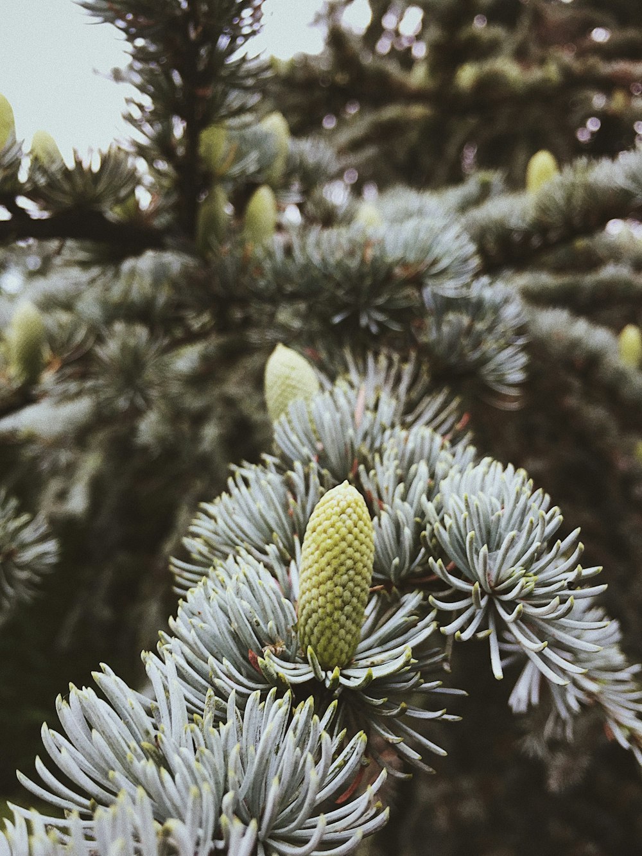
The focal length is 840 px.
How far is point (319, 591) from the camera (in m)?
0.162
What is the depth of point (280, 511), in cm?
20.2
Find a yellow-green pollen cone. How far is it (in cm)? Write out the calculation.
Pixel: (336, 575)
Endpoints: (327, 670), (346, 481)
Size in the image = √((346 - 327)² + (670 - 481)²) = 190 px
Actual size ≈ 3.7 cm
Depth = focal length · actual size / size in the image = 840 · 3.7 / 190 = 16.4 cm
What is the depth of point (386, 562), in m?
0.188
